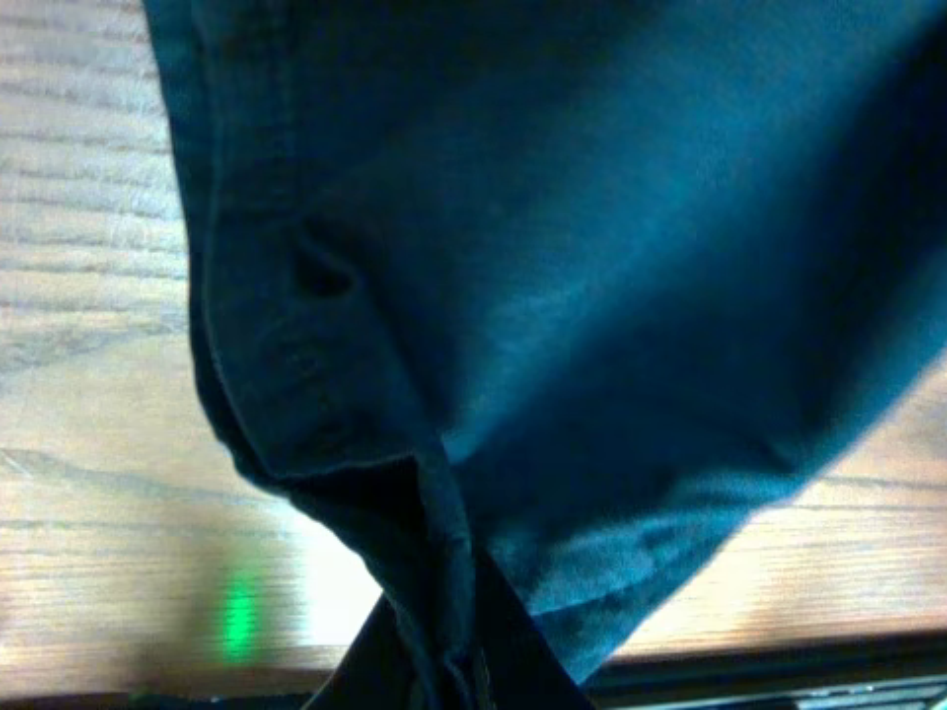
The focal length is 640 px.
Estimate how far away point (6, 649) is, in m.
0.225
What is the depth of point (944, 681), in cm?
31.8
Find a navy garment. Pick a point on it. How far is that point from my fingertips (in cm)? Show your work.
Where the fingertips would meet: at (442, 583), depth ≈ 9.5 cm
Navy garment: at (604, 235), depth ≈ 14.5 cm
Forward = object depth − fingertip depth = 14.5 − 9.5 = 5.0 cm
Right of the fingertips ≈ 3.6 cm
Down from the fingertips ≈ -6.1 cm
Straight-line distance = √(forward² + right² + down²) = √(5.0² + 3.6² + (-6.1)²) = 8.7 cm
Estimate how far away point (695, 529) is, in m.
0.223
